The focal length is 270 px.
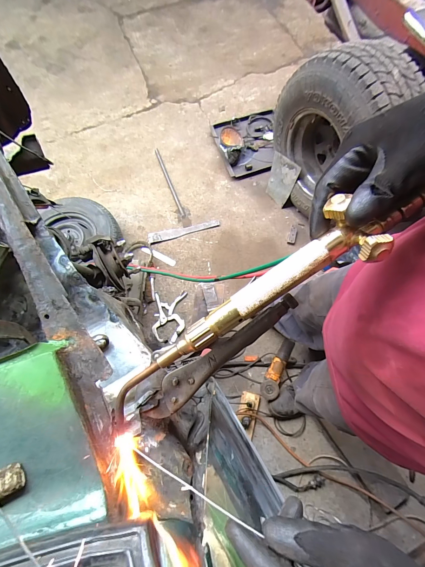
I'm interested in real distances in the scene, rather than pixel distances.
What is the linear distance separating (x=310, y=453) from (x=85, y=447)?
1.21 m

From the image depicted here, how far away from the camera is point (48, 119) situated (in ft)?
5.80

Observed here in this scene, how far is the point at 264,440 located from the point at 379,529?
533 millimetres

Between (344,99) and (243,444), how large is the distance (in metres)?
1.19

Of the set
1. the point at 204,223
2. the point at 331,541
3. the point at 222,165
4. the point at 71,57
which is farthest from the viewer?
the point at 71,57

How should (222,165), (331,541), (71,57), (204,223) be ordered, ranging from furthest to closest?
(71,57) > (222,165) > (204,223) > (331,541)

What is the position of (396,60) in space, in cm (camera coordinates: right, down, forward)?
(66.9, -80.9, 97.3)

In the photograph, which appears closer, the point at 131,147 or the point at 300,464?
the point at 300,464

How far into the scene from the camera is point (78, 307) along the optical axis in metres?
0.44

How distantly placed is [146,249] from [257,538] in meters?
1.40

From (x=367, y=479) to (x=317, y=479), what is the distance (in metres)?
0.20

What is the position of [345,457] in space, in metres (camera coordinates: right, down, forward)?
(0.545, 0.710, 1.096)

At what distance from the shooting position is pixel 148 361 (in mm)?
435

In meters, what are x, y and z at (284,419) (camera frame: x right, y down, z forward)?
(0.327, 0.617, 1.221)

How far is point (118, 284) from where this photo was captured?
3.164ft

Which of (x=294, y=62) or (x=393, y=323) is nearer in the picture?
(x=393, y=323)

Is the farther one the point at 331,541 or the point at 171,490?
the point at 171,490

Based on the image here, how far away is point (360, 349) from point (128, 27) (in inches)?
104.12

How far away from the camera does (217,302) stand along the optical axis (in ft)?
3.68

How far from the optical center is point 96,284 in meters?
0.98

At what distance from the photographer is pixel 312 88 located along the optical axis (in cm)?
110.8

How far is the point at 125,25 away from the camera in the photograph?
196.0cm

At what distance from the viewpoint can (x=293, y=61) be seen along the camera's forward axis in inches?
86.05
